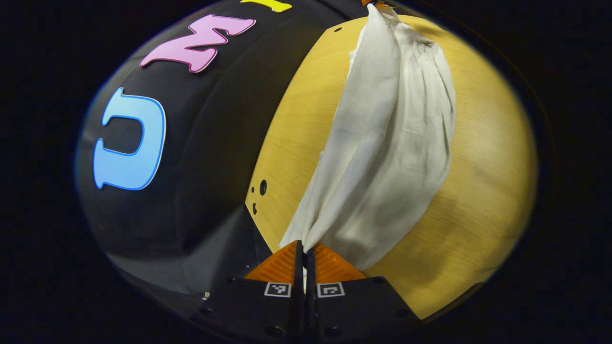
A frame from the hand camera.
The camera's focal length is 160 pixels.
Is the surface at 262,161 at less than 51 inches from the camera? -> Yep.
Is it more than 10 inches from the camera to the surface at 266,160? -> Yep.
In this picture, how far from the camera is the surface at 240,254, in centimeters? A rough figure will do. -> 53 centimeters.
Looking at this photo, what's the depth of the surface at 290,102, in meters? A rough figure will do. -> 0.50 meters.
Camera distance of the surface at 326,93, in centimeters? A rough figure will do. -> 35 centimeters.
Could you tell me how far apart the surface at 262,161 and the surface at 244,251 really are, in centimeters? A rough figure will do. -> 45 centimeters.
